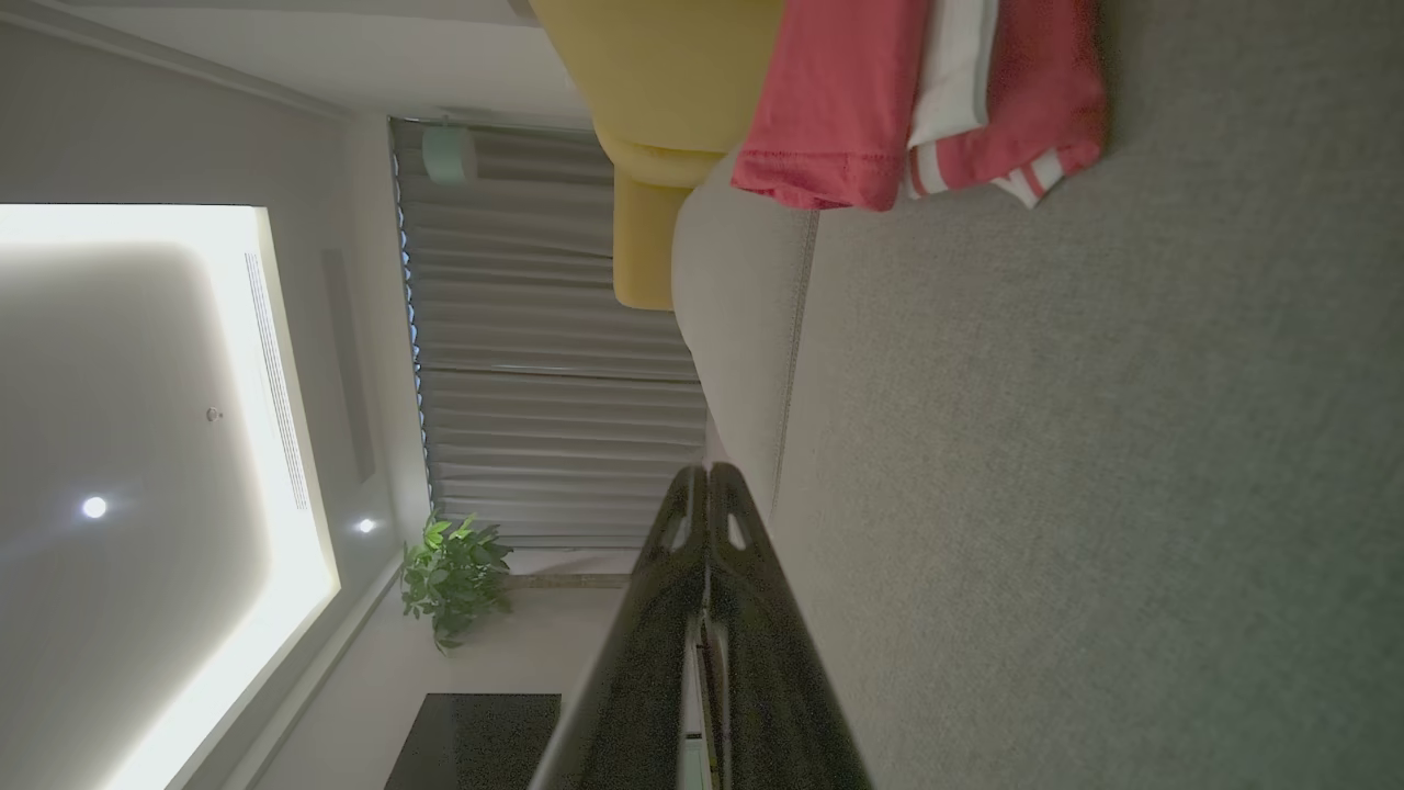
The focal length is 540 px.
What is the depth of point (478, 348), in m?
3.736
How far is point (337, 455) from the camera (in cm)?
338.1
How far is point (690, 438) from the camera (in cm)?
412.7
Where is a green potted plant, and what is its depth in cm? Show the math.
Location: (454, 576)
Endpoints: (402, 579), (504, 583)
Span in pixels = √((504 - 402)² + (583 - 579)²) = 102 px
Physical span ≈ 62.7 cm
Distance from the camera = focal length · physical span / span in pixels = 540 · 62.7 / 102 = 331.9 cm
